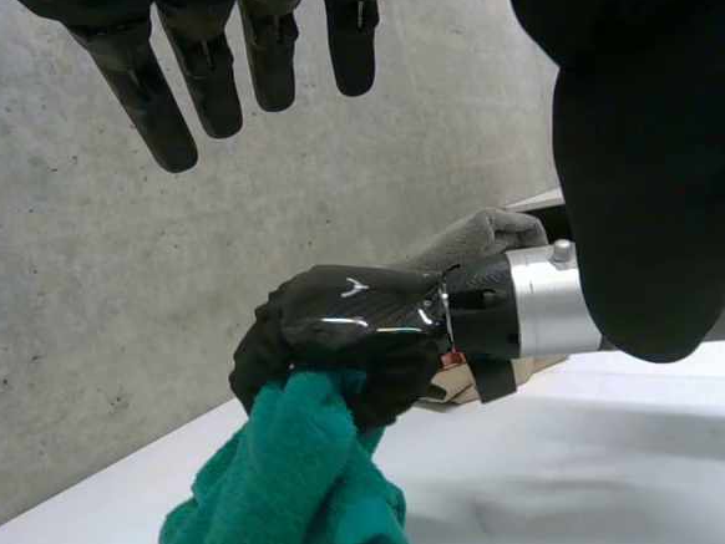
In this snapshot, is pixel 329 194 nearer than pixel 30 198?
No

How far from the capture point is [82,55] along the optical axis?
66.6 cm

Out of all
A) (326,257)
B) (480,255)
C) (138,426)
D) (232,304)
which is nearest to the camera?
(480,255)

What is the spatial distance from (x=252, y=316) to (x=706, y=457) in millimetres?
664

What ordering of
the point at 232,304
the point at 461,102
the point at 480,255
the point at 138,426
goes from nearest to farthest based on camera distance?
the point at 480,255, the point at 138,426, the point at 232,304, the point at 461,102

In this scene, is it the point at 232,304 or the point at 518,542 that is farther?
the point at 232,304

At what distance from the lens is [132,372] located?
681 mm

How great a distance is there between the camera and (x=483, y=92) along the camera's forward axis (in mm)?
1682

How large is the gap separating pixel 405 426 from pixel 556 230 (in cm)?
151.3

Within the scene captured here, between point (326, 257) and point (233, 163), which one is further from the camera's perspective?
point (326, 257)

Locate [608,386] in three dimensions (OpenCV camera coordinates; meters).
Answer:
(0.273, 0.127, 0.535)

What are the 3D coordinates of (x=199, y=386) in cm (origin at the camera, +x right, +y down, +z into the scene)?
(-25.3, 17.8, 75.9)

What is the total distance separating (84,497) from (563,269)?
588 mm

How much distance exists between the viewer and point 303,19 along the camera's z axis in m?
1.013

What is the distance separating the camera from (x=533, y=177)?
2.009m

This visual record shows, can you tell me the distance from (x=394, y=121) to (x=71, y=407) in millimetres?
947

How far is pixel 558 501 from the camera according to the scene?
1.211 ft

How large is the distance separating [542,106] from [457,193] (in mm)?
1002

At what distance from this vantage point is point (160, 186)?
737 millimetres

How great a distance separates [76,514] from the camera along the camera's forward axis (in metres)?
0.527

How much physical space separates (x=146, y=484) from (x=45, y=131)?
45.6cm

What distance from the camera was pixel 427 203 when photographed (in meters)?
1.334

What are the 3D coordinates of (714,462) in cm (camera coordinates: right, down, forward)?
(27.2, 14.8, 37.0)
